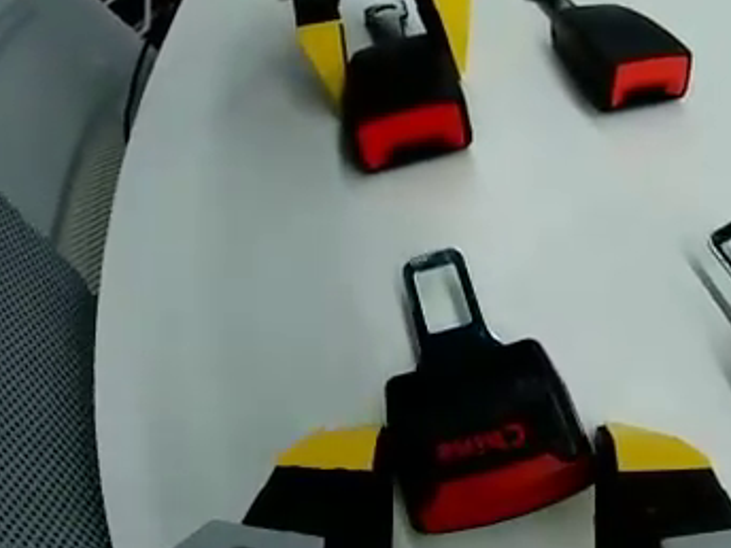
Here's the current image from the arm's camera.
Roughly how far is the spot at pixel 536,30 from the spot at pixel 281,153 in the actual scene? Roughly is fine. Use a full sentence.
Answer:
The vector from the spot at pixel 536,30 to the spot at pixel 281,153 has a length of 16cm.
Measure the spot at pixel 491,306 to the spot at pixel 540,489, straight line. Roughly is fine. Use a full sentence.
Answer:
The spot at pixel 491,306 and the spot at pixel 540,489 are 7cm apart.
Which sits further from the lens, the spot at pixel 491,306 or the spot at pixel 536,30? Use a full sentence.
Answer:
Between the spot at pixel 536,30 and the spot at pixel 491,306, the object deeper in the scene is the spot at pixel 536,30.
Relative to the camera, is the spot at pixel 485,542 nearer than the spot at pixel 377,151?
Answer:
Yes.
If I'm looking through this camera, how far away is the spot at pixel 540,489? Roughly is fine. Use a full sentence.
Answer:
The camera's distance to the spot at pixel 540,489 comes out to 9cm.
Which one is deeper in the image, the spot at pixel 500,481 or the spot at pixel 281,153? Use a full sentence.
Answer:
Of the spot at pixel 281,153 and the spot at pixel 500,481, the camera is farther from the spot at pixel 281,153.
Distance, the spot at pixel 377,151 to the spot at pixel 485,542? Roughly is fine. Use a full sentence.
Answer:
The vector from the spot at pixel 377,151 to the spot at pixel 485,542 has a length of 15cm.
